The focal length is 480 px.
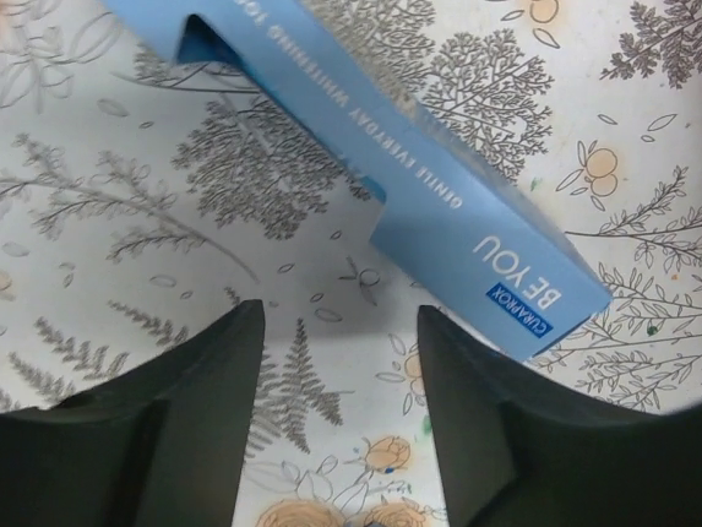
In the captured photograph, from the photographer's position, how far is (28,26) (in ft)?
0.457

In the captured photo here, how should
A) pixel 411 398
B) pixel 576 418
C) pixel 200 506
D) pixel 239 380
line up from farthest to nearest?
pixel 411 398, pixel 239 380, pixel 200 506, pixel 576 418

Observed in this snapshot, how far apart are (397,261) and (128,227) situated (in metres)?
0.095

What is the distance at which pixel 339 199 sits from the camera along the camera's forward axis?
0.161 meters

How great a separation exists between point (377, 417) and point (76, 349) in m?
0.118

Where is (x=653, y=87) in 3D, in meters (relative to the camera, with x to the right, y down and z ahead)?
(0.096, -0.055, 0.151)

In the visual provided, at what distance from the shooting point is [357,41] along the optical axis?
0.471ft

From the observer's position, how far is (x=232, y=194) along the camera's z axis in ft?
0.521

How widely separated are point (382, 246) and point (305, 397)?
0.087 meters

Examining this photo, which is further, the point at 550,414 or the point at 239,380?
the point at 239,380

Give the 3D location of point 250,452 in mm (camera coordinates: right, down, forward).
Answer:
(-41, 77, 196)

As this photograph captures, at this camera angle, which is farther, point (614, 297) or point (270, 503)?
point (270, 503)

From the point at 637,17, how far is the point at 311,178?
0.110 m

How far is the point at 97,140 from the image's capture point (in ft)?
0.497

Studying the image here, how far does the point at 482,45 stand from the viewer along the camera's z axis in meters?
0.145

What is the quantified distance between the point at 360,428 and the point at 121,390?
129mm

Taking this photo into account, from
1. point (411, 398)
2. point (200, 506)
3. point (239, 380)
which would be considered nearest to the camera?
point (200, 506)

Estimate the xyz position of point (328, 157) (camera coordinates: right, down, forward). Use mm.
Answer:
(-7, -34, 155)

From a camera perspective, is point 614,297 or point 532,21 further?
point 614,297

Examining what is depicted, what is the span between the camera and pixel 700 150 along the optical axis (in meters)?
0.158

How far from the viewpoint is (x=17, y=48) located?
0.463 feet

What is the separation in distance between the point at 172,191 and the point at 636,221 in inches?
6.25

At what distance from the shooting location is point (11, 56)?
142 millimetres
